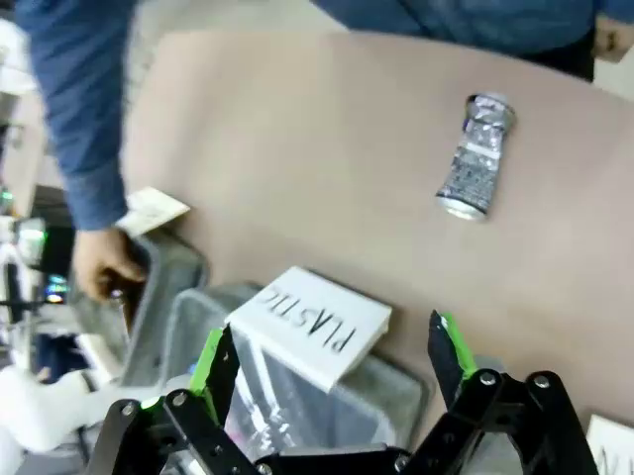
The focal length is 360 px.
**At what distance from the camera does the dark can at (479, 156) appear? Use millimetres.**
About 288mm.

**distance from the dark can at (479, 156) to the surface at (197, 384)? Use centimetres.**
About 28.3cm.

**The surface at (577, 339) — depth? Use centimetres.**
About 26.3cm.

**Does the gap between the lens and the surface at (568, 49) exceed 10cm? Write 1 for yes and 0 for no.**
1

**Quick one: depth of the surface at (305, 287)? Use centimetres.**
About 36.7cm.

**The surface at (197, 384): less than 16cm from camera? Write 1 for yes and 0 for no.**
1

